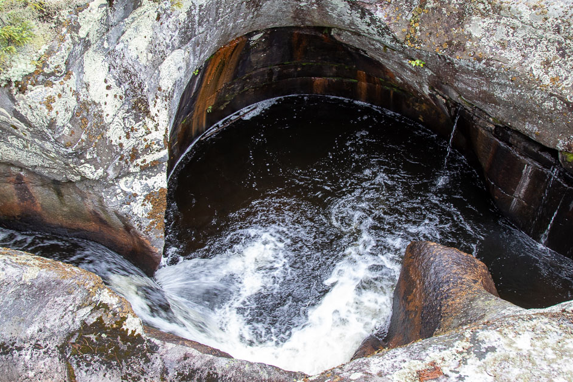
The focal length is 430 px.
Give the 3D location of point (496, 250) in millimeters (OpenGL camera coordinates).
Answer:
(2686, -758, -5316)

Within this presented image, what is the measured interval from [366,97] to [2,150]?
5344mm

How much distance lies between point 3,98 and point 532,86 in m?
4.70

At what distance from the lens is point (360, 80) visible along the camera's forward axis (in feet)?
23.3

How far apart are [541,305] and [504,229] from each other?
114 centimetres

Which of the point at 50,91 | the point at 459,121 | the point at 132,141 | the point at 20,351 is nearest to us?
the point at 20,351

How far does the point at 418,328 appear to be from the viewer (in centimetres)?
348

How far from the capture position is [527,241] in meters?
5.33

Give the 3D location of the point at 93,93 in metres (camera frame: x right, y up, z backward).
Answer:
(-1.59, 0.81, -3.66)

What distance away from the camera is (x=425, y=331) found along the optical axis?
3.33 meters

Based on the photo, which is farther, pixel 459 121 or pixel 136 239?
pixel 459 121

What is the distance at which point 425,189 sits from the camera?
19.9ft

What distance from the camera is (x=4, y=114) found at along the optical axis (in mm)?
3419

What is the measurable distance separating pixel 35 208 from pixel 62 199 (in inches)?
12.6

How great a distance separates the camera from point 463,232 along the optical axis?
18.2ft

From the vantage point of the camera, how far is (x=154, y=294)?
14.1 feet

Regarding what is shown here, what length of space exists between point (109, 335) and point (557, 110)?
14.4 ft

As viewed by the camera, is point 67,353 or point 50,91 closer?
point 67,353

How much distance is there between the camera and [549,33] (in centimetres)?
405

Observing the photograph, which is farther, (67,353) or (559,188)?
(559,188)

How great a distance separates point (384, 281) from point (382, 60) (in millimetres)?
3047

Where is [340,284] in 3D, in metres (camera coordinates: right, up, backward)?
(0.65, -1.12, -5.14)

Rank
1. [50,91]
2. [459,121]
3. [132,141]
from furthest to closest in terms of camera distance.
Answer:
1. [459,121]
2. [132,141]
3. [50,91]
